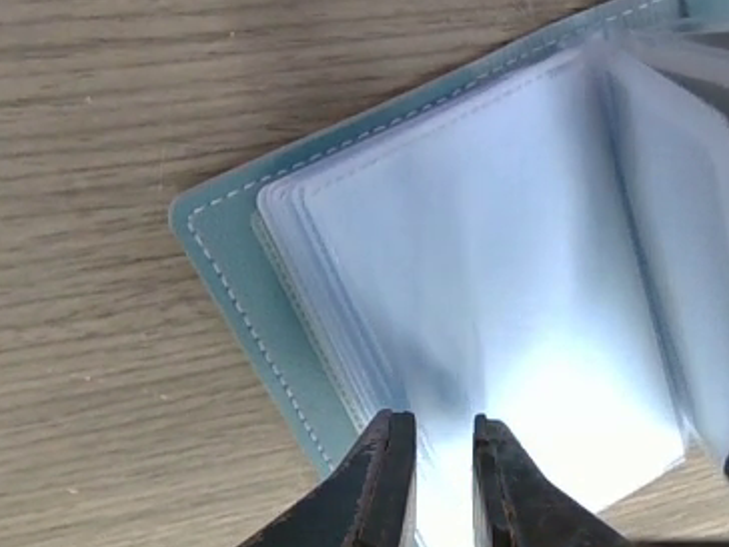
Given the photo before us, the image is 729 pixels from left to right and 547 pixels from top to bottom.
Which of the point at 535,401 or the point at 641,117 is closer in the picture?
the point at 641,117

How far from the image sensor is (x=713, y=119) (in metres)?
0.11

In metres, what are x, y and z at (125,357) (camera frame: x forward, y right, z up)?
(0.150, -0.044, -0.016)

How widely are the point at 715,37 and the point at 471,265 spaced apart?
60mm

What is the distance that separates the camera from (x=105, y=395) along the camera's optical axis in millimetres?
152

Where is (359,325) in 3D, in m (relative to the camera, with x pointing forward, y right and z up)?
(0.142, -0.001, -0.009)

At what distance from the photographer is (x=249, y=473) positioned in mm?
164

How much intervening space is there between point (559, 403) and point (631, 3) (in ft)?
0.25

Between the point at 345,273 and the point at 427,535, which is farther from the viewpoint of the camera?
the point at 427,535

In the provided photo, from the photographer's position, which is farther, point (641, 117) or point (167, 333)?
point (167, 333)

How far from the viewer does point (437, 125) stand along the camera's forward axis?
0.439 feet

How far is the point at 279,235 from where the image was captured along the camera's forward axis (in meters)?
0.14

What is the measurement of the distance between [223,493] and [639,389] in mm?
89

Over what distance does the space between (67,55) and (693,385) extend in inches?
4.90

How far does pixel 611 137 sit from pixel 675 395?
0.192ft

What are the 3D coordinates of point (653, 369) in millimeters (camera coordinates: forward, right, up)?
(156, 60, -20)

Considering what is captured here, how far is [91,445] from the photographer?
15.5 centimetres

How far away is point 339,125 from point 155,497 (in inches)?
3.27

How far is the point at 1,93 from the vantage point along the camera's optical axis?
131 millimetres

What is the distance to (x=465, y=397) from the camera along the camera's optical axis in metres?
0.15

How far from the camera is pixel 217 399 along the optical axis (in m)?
0.16
